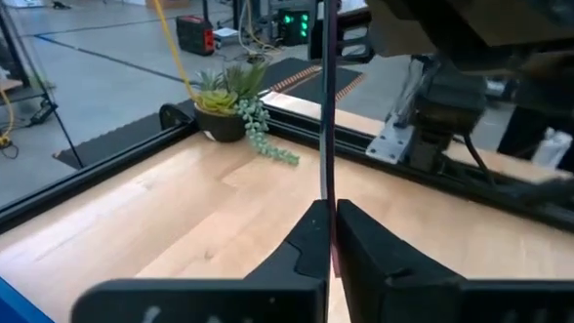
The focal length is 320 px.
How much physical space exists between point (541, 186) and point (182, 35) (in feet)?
13.644

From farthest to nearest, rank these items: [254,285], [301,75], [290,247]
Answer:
1. [301,75]
2. [290,247]
3. [254,285]

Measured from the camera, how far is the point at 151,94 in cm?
281.9

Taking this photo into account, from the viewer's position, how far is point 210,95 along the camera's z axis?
504 millimetres

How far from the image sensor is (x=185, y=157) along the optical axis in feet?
1.601

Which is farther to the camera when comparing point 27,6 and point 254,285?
point 27,6

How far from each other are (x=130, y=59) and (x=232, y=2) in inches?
76.87

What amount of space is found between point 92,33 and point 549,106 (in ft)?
17.854

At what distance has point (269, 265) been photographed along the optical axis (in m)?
0.063

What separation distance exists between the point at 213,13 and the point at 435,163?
5057mm

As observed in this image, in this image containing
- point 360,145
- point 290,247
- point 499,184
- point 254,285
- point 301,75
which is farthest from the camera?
point 301,75

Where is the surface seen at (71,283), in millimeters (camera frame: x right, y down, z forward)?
(-201, 114, 300)

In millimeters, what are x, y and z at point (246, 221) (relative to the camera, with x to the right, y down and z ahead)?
(-48, 71, 380)

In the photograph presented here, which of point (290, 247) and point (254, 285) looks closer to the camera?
point (254, 285)

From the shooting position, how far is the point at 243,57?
386.2 centimetres

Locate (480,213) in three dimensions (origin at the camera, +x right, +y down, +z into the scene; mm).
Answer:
(260, 70, 411)

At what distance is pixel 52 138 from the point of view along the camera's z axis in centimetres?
215.9

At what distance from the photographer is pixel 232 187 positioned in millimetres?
433

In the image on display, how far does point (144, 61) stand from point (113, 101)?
1102mm

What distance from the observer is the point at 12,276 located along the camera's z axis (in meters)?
0.304

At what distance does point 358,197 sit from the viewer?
42.7 cm

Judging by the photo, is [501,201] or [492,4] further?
[501,201]

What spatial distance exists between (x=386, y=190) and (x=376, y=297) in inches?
15.80
